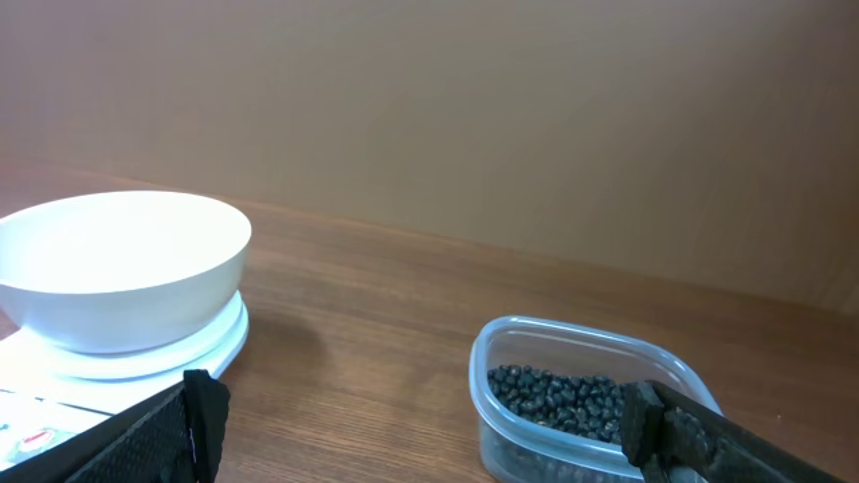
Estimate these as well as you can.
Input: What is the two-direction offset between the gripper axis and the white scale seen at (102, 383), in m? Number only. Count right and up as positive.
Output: -0.216, -0.135
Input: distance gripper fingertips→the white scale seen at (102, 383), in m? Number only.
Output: 0.295
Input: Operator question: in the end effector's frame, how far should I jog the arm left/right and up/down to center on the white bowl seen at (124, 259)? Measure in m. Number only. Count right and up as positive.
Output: -0.266, -0.101
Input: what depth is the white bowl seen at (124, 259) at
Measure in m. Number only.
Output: 0.378
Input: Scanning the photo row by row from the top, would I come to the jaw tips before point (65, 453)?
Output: yes
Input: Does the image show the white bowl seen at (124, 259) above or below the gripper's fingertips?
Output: above
